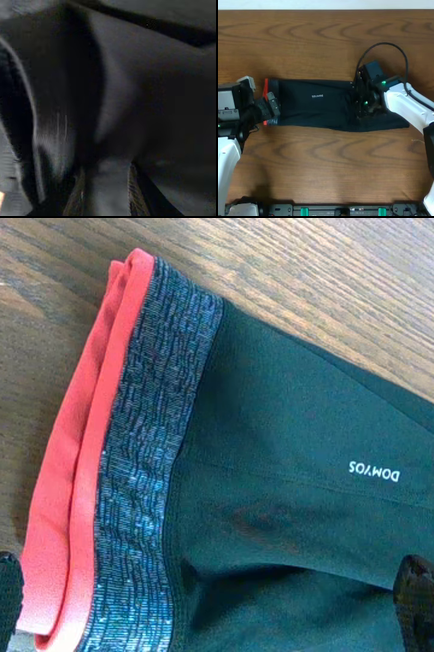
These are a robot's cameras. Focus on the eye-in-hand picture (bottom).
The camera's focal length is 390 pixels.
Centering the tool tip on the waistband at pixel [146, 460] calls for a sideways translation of one inch left.
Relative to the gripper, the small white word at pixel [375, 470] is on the right.
